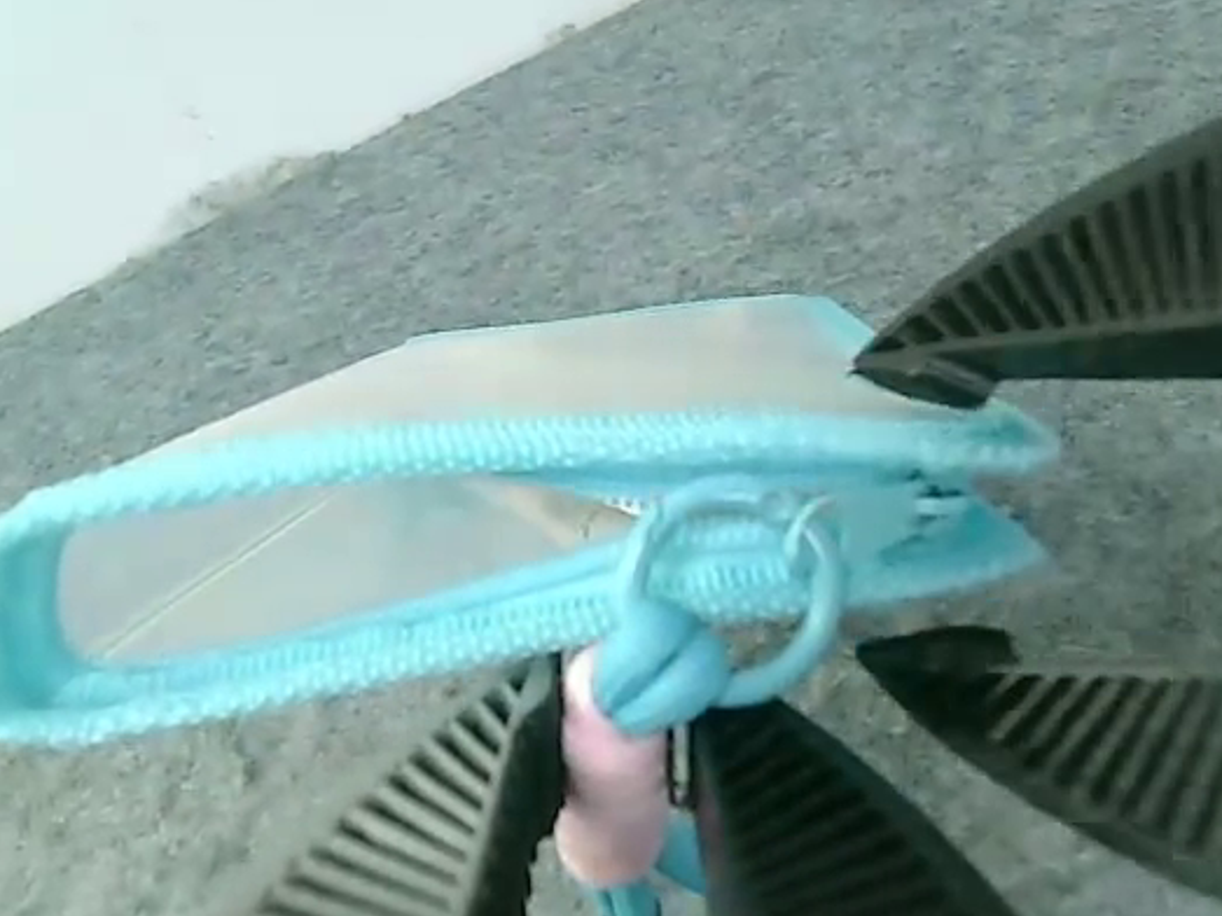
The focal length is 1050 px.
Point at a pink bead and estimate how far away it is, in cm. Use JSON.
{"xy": [611, 823], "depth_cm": 12.2}
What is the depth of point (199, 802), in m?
0.239
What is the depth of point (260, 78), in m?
0.363
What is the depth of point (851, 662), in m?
0.219
